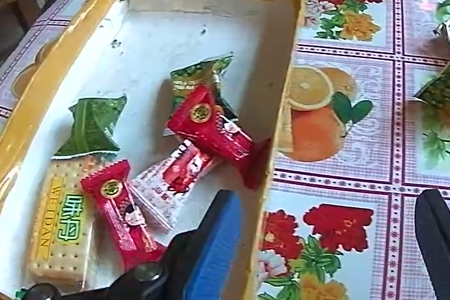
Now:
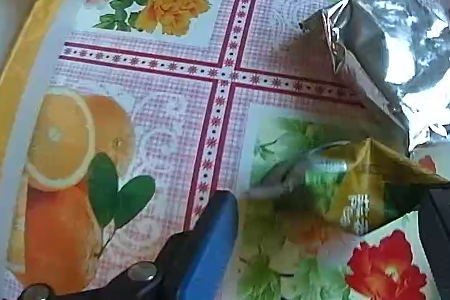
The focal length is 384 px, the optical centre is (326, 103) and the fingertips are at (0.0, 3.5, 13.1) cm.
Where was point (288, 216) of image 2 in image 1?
[442, 113]
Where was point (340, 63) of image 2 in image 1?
out of view
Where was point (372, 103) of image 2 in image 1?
out of view
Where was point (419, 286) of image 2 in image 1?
out of view
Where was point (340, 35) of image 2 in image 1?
out of view
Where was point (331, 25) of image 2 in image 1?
[448, 29]
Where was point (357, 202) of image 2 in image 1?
out of view
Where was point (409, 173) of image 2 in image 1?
out of view
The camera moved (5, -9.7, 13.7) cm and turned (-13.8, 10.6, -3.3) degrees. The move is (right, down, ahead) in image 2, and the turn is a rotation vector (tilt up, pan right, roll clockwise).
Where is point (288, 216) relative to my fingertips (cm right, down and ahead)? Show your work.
In image 1: (442, 113)
Lens distortion: small
Corrected for the turn = (442, 113) rotated by (13.8, -10.6, 3.3) degrees = (371, 25)
Parallax in y = 25 - 216 = -191 px
Pixels from centre = 25 - 103 = -78 px
Depth = (focal length · move down - pixels from centre · move ahead) / parallax = (384 · (-9.7) - (-78) · 13.7) / (-191) = (-3724.8 - (-1068.6)) / (-191) = -2656.2 / (-191) = 13.9 cm
Right of the camera = (x - centre x) · depth / focal length = (288 - 326) · 13.9 / 384 = -1.4 cm
Down from the camera = (y - centre y) · depth / focal length = (216 - 103) · 13.9 / 384 = 4.1 cm
Offset = (right, down, depth) - fingertips = (-1.4, 4.1, 13.9) - (0.0, 3.5, 13.1) = (-1.4, 0.6, 0.8) cm
Would closing now pinch that exact spot? maybe
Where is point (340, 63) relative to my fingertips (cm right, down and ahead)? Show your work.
In image 1: out of view, so can't triangulate
Depth ≈ 15.5 cm
Right of the camera = (x - centre x) · depth / focal length = (340 - 326) · 15.5 / 384 = 0.6 cm
Down from the camera = (y - centre y) · depth / focal length = (63 - 103) · 15.5 / 384 = -1.6 cm
Offset = (right, down, depth) - fingertips = (0.6, -1.6, 15.5) - (0.0, 3.5, 13.1) = (0.6, -5.1, 2.4) cm
Would closing now pinch that exact spot? no
